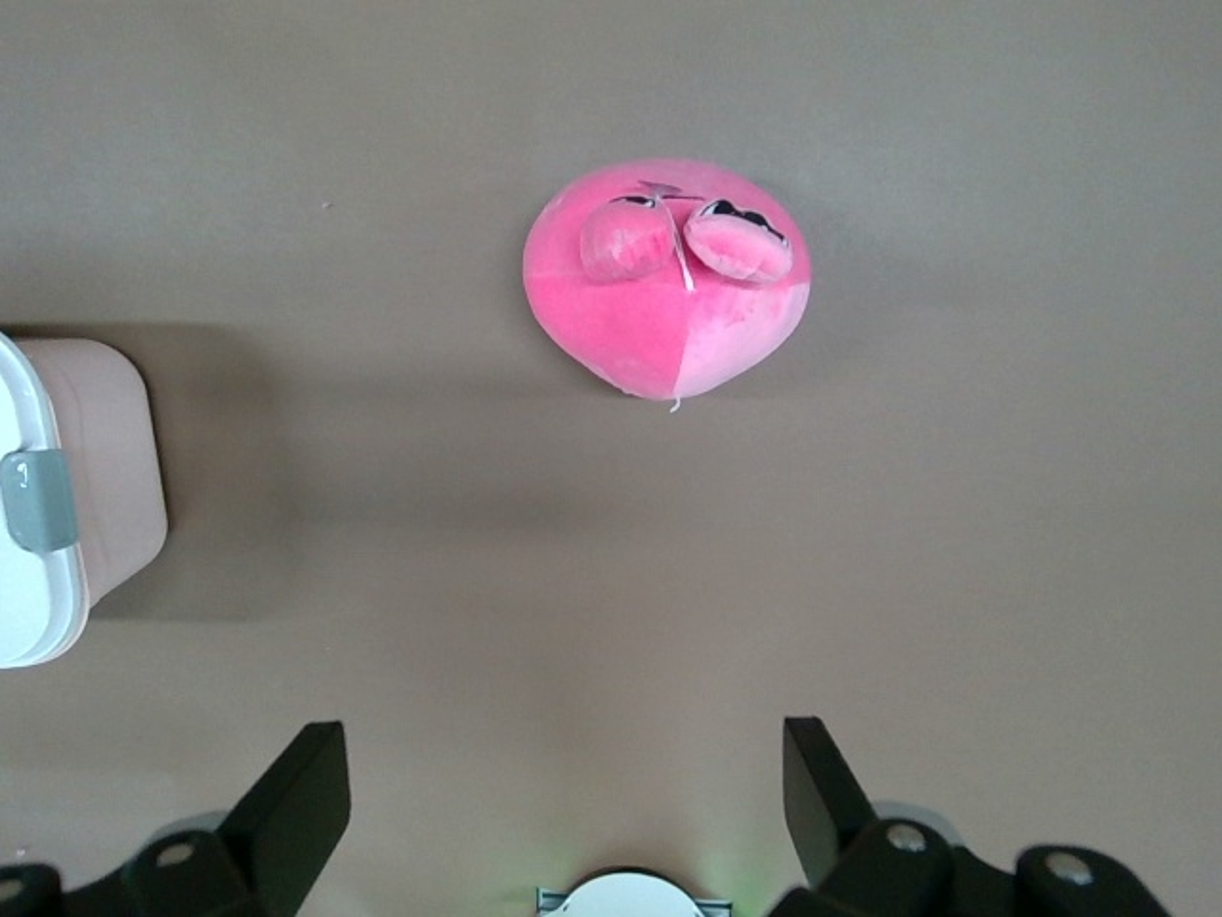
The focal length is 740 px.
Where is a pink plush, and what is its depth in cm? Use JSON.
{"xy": [663, 268], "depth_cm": 40.2}
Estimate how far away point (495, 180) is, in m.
0.545
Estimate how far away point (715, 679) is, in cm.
63.8
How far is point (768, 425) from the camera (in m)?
0.579
